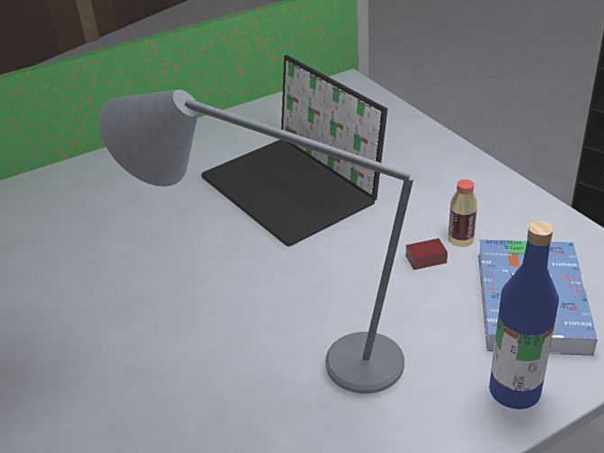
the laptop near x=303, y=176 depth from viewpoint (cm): 161
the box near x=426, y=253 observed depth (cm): 136
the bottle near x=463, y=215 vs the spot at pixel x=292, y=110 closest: bottle near x=463, y=215
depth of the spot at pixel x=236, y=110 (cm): 188
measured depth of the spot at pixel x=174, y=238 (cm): 148
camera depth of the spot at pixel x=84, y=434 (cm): 112
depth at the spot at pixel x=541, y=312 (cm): 100
